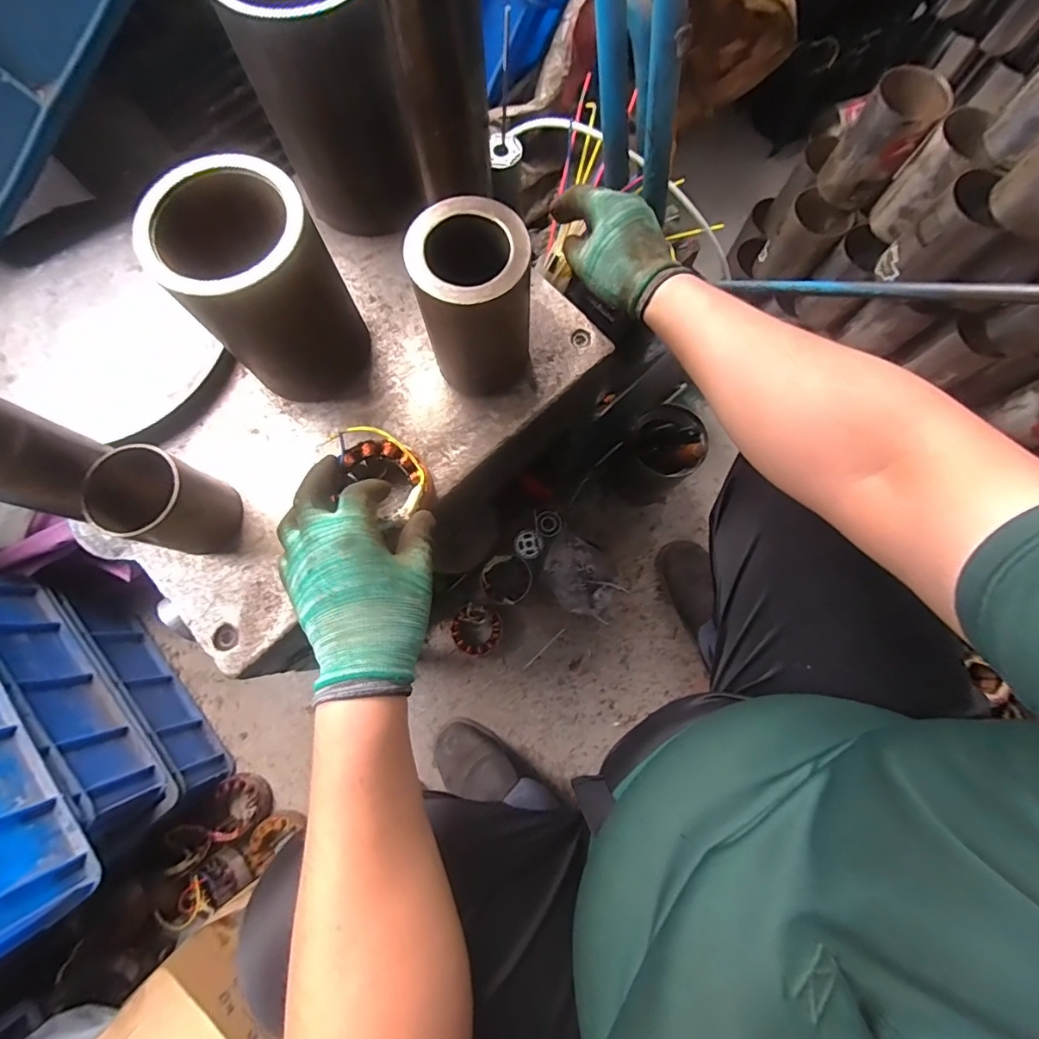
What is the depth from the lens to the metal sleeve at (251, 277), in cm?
39.4
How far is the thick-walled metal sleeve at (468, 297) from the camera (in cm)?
40.3
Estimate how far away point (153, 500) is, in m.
0.36
